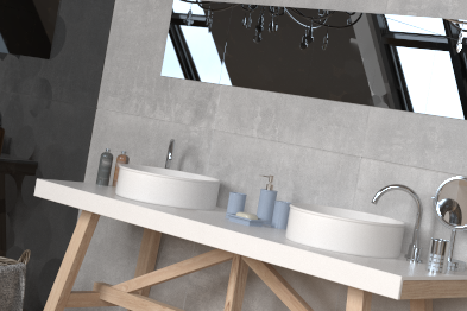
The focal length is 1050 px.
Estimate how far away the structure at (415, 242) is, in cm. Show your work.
Edge pixels: (376, 192), (419, 262)
Physical span: about 30.6 cm
Apparent span = sqrt((419 - 376)^2 + (262 - 192)^2) = 82 px
Distance = focal length * physical span / apparent span = 1050 * 30.6 / 82 = 391.8 cm
